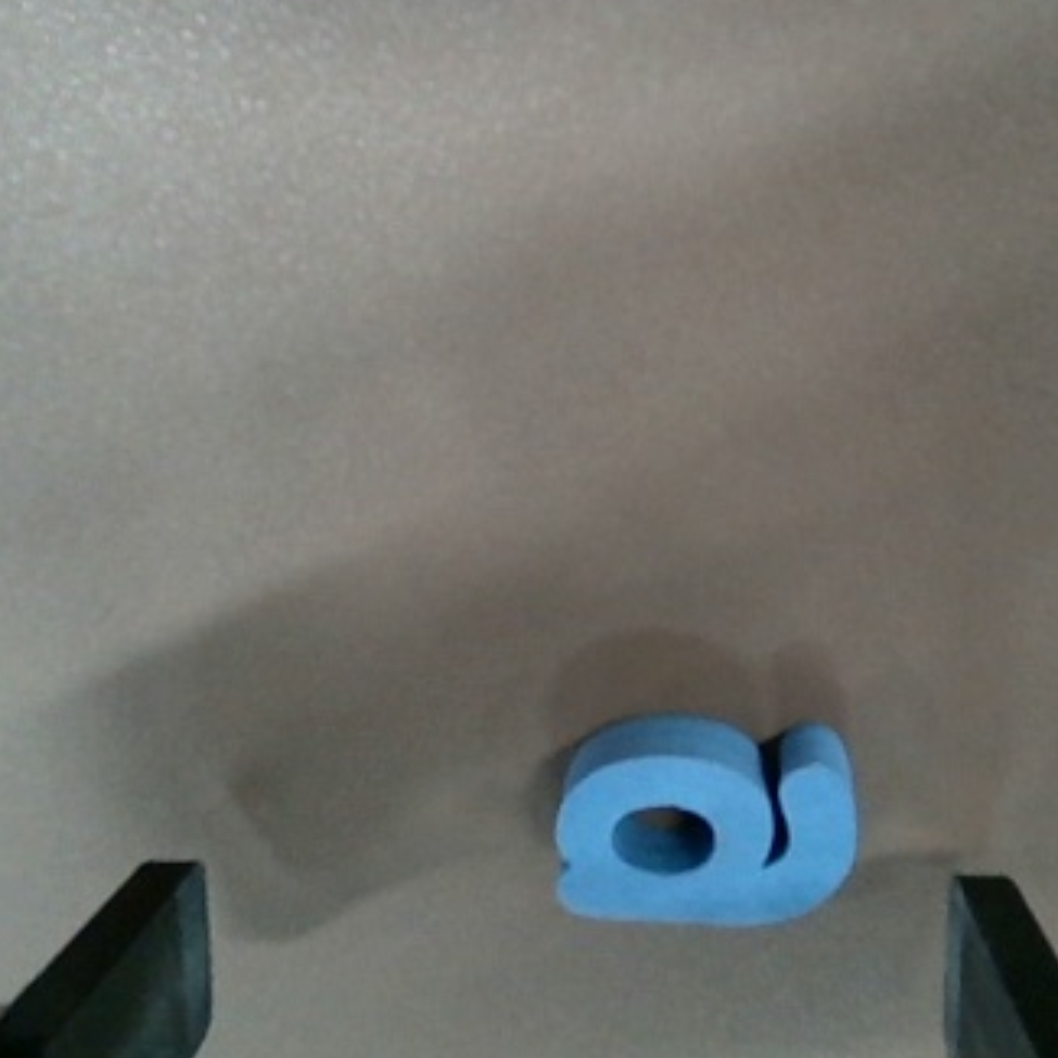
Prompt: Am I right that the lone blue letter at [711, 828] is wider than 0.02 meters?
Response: Yes

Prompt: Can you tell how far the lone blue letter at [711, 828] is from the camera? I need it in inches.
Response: 5.6

